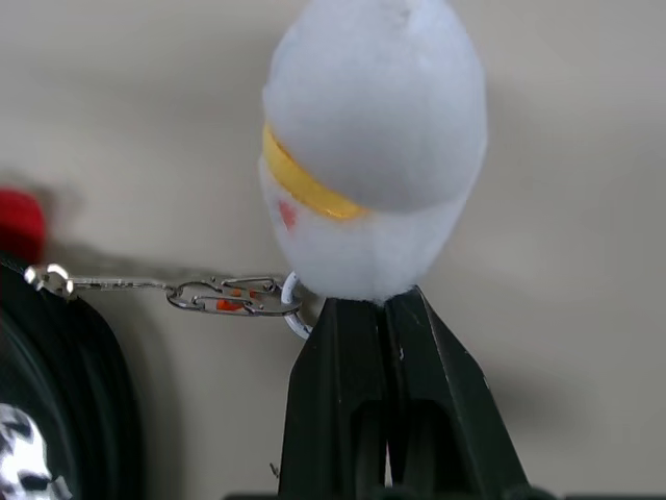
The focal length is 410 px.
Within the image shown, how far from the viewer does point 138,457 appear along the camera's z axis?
0.374ft

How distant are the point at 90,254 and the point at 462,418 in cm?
11.7

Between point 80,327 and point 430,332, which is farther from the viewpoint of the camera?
point 80,327

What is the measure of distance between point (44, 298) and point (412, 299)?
10.2 cm

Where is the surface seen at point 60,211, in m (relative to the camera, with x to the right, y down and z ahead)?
(-0.086, -0.012, 0.130)

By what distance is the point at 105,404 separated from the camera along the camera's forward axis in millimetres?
110

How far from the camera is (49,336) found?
0.361 feet

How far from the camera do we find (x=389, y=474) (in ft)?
0.223

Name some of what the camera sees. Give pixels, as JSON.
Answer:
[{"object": "white plush charm", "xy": [368, 156]}]

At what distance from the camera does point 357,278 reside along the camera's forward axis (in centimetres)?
7.4

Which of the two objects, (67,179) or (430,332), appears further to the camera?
(67,179)

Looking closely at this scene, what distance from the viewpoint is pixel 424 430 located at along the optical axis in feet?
0.206

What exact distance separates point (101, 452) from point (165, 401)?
0.020 m

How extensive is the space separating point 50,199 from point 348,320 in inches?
4.50

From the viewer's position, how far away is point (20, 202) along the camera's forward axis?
0.416ft

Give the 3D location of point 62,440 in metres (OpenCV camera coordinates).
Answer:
(-0.069, 0.050, 0.105)

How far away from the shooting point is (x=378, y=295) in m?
0.074
